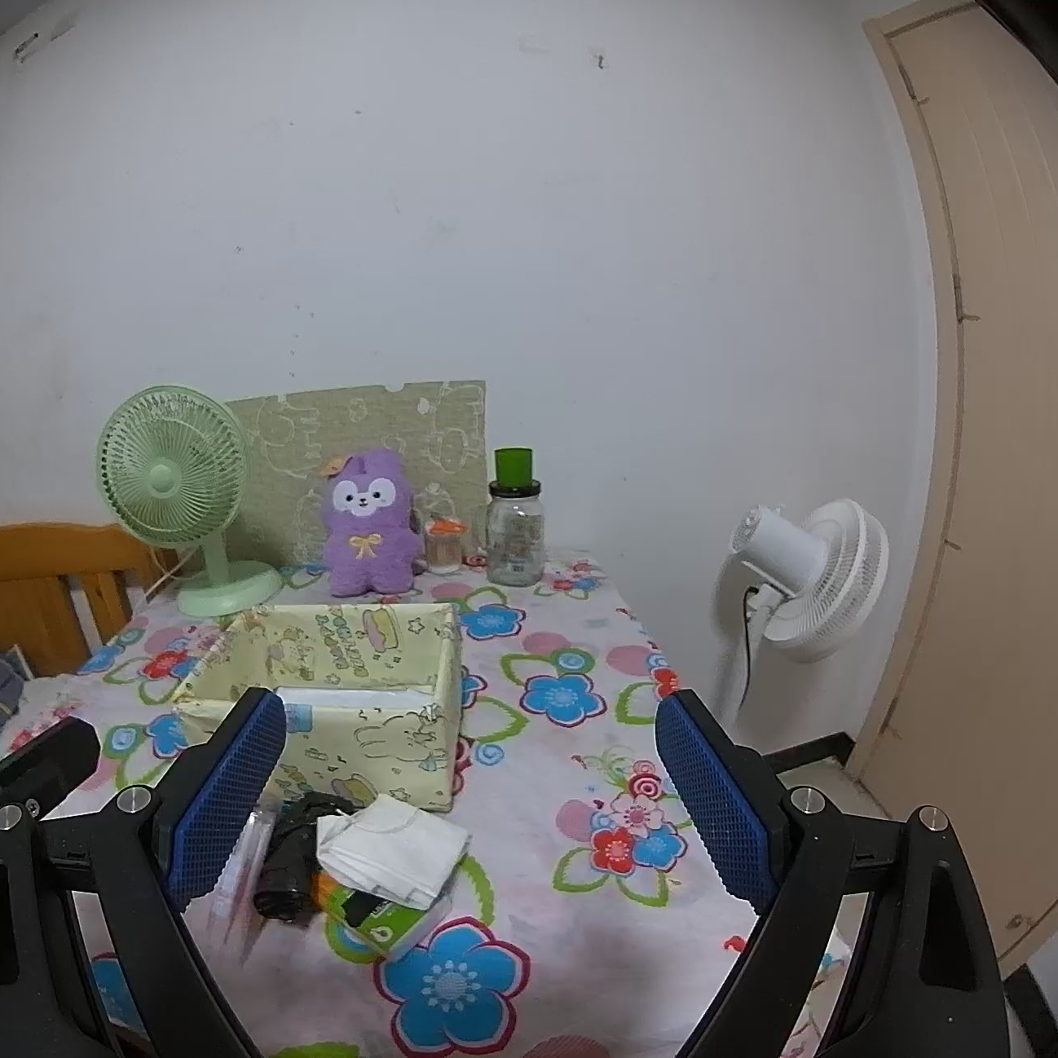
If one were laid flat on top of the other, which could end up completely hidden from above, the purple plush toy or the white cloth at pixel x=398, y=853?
the white cloth
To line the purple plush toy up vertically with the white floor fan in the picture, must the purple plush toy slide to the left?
no
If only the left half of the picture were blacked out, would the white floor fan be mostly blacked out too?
no
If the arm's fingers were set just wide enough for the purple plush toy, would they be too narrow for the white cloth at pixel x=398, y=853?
no
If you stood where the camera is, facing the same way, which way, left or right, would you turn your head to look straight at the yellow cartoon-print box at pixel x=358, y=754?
left
